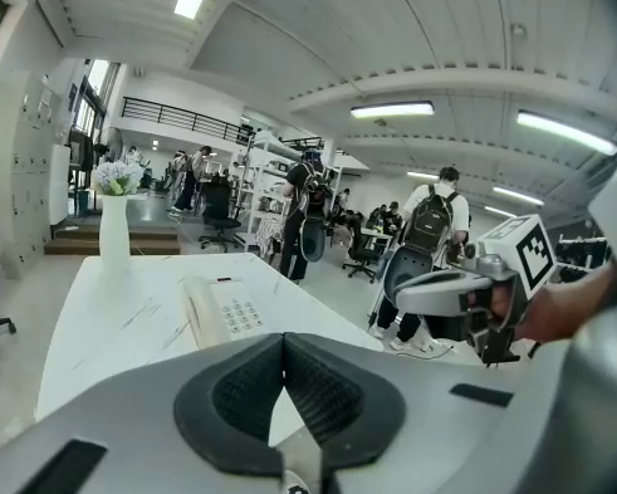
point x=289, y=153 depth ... 3.25 metres
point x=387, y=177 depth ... 5.21 metres
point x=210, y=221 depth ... 2.63 metres
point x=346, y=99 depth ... 2.69 metres
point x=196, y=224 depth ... 2.88 metres
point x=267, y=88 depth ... 2.73 metres
